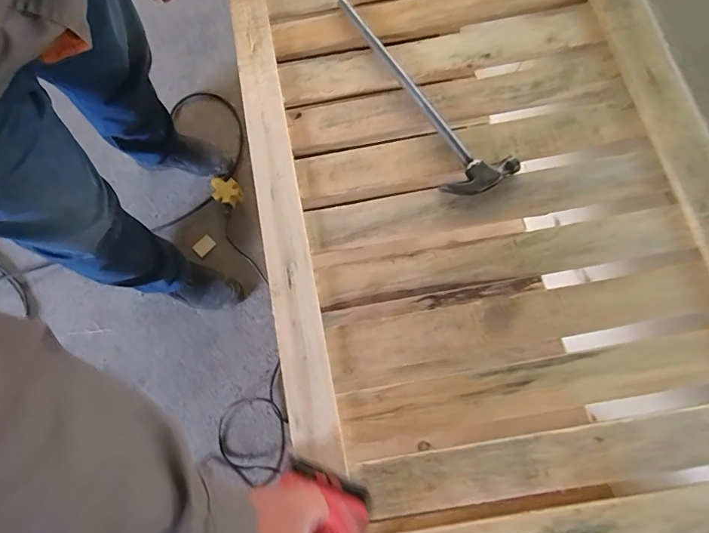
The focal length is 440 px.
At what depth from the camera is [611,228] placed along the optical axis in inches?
25.01

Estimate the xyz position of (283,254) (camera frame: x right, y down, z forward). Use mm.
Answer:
(-98, -17, 577)

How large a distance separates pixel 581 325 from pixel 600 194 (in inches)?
7.33

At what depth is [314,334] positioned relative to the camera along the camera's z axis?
1.847ft

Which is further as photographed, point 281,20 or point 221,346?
point 221,346

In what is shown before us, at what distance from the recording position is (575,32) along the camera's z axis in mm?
686

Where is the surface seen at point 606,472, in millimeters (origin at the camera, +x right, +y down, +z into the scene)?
(283, 231, 560)

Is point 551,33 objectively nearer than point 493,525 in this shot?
No

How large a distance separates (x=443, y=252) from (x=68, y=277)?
950mm

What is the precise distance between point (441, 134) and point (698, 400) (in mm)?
451

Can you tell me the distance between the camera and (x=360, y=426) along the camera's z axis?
1.822 feet

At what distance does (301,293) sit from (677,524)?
1.613 ft

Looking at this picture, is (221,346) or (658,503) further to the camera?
(221,346)

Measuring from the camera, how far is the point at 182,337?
3.544ft

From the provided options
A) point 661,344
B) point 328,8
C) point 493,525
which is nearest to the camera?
point 493,525

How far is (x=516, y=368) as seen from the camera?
0.58 meters

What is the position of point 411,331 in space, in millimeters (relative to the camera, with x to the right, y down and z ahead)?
(69, 81, 584)

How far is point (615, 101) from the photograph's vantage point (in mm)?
663

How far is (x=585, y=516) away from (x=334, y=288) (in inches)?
14.89

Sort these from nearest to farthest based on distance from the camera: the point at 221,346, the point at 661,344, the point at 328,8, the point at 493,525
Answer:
the point at 493,525, the point at 661,344, the point at 328,8, the point at 221,346

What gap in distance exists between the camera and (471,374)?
22.71 inches

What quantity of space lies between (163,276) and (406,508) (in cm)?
66.8

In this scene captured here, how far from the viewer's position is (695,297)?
614mm
